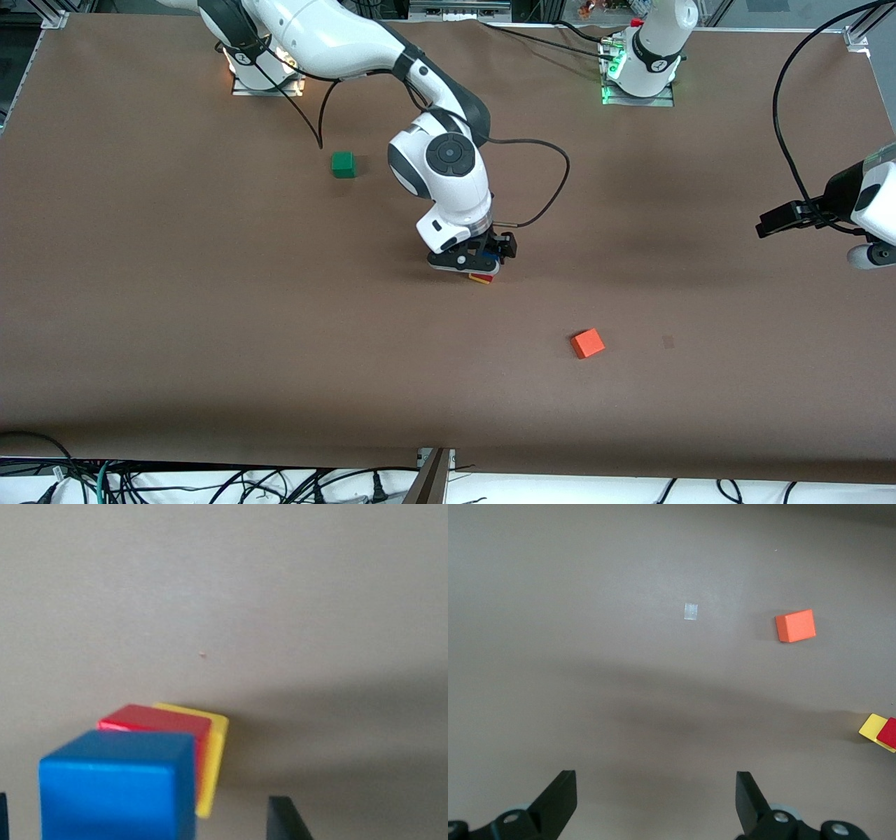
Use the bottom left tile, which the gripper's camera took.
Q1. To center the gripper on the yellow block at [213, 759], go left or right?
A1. Easy: right.

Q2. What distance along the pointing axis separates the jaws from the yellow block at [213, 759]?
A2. 87 millimeters more.

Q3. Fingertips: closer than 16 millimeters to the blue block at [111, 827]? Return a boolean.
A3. false

